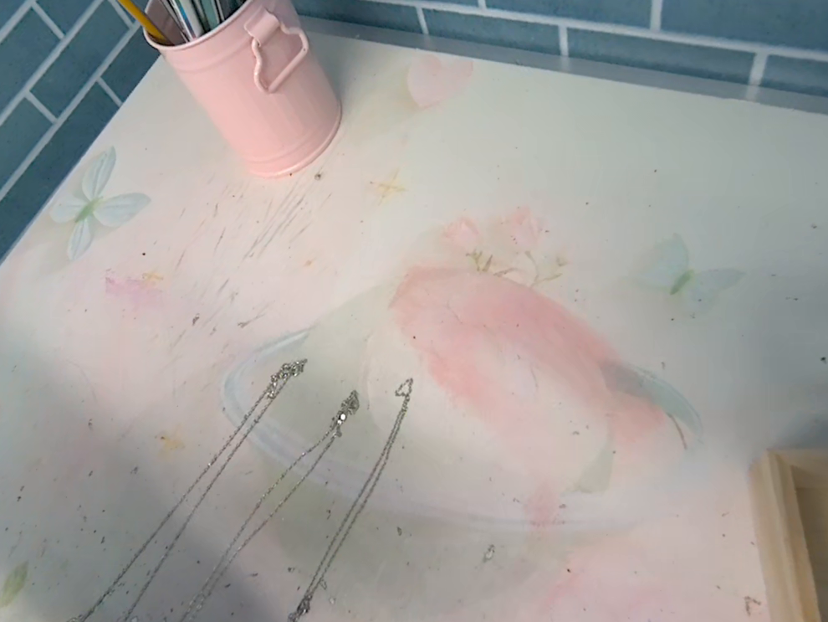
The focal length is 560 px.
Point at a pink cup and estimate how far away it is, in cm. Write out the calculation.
Position in the image: (252, 74)
Edges: (227, 19), (326, 146)
Apparent size = √((326 - 227)² + (146 - 19)²) = 161 px
Real size ≈ 11.2 cm
Depth = focal length × real size / apparent size = 560 × 11.2 / 161 = 39.0 cm
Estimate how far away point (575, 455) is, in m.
0.286
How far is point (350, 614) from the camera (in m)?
0.291
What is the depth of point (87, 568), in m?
0.358
